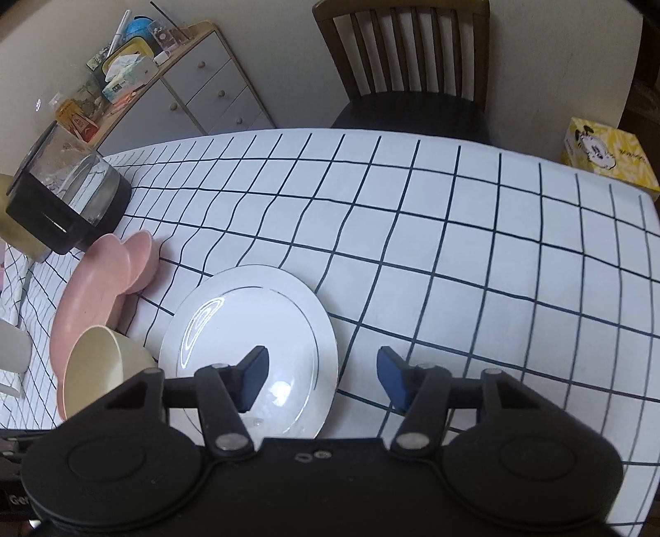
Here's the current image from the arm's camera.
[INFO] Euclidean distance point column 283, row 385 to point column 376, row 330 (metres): 0.075
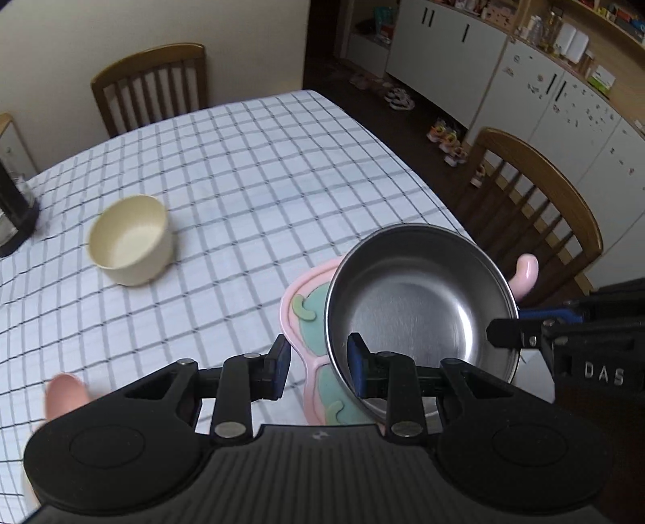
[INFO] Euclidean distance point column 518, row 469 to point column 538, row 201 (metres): 1.973
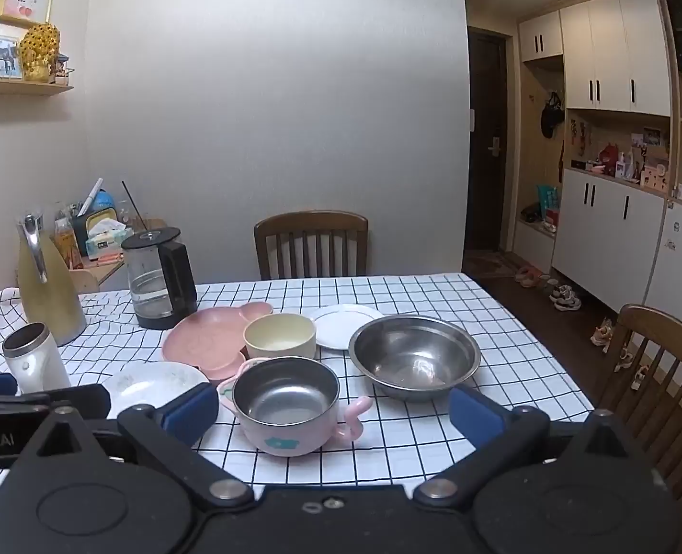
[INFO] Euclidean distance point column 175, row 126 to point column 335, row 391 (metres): 1.299
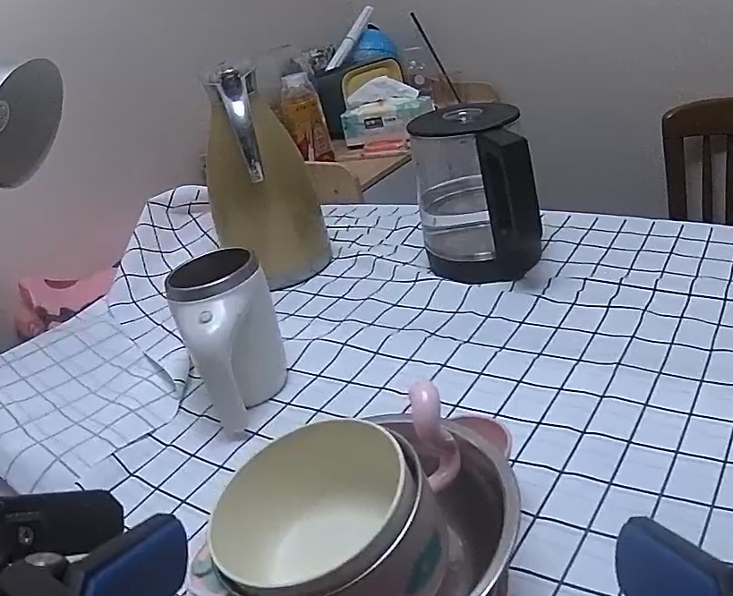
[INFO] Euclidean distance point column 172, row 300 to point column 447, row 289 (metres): 0.311
